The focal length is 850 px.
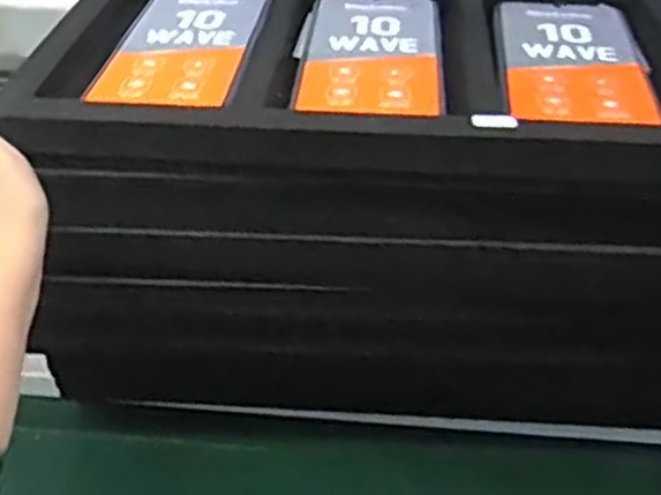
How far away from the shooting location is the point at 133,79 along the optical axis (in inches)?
17.77

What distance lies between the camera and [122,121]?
1.307ft

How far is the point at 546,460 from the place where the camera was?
0.535 metres

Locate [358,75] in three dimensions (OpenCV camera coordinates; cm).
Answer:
(1.5, -9.4, 46.0)

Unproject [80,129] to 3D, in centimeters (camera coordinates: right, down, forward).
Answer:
(-12.0, -5.6, 40.1)

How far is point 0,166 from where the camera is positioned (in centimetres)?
38.6

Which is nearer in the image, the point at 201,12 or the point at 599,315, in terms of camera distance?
the point at 599,315

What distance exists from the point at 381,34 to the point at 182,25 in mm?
120

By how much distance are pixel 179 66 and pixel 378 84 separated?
4.39 inches

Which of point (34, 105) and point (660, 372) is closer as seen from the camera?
point (34, 105)

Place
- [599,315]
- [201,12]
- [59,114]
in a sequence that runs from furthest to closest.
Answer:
[201,12] → [599,315] → [59,114]

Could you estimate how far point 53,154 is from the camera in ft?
1.333

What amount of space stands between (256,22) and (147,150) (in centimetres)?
14.6

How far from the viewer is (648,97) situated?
454 mm

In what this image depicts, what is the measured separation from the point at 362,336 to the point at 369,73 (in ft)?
0.479

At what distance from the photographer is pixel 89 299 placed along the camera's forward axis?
0.457m

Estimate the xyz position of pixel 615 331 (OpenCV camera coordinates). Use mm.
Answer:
(157, 46, 472)

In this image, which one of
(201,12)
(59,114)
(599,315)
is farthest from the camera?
(201,12)

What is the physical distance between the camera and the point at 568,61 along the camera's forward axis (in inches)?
18.80

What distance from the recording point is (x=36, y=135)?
15.90 inches

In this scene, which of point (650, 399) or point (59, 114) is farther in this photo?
point (650, 399)

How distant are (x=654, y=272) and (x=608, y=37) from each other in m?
0.150

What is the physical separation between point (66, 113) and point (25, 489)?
0.853ft
